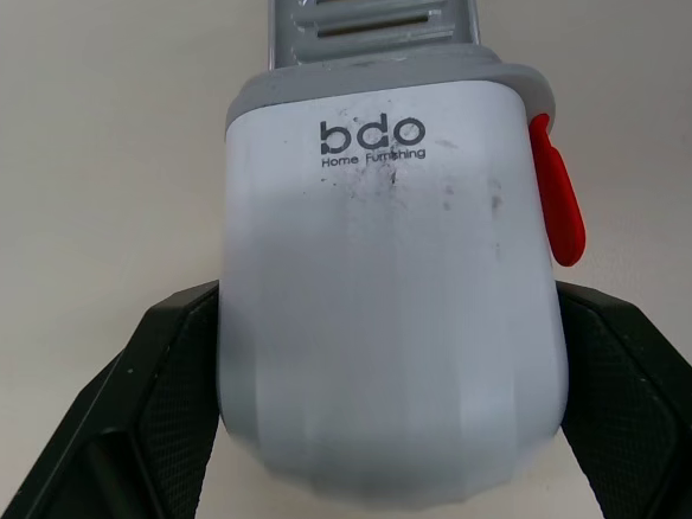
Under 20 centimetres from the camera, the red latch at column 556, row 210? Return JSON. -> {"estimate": true}
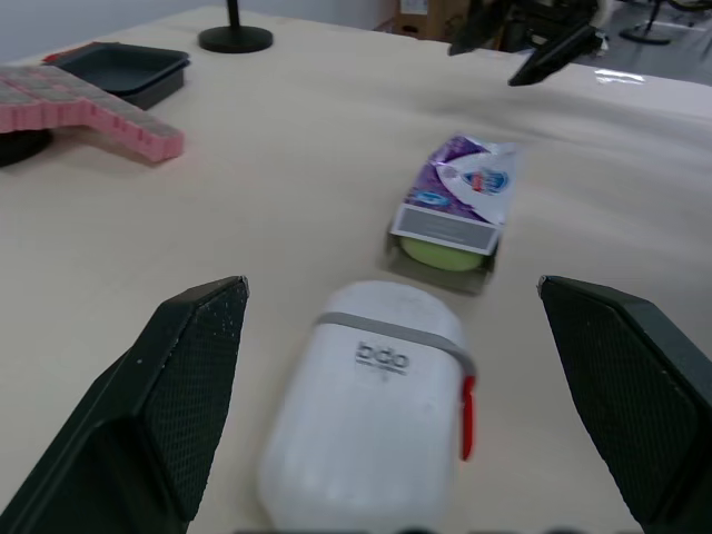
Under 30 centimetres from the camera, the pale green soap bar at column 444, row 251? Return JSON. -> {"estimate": true}
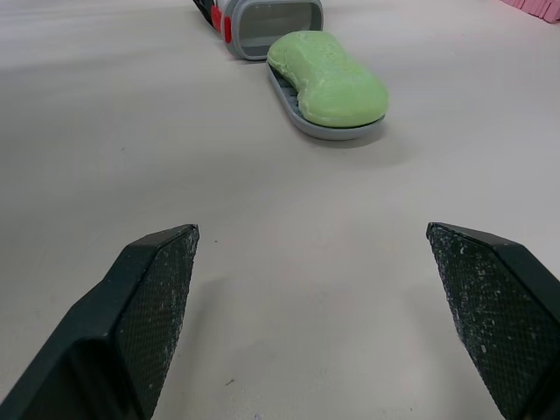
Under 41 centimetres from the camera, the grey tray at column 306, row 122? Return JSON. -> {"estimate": true}
